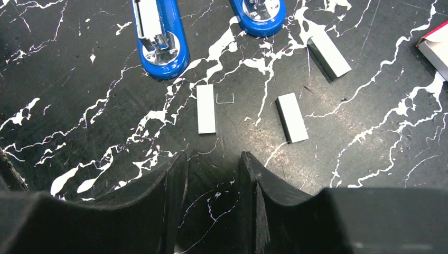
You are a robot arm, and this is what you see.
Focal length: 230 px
Longest visible extent of the small white box near (204, 89)? Roughly is fine.
=> roughly 4 centimetres
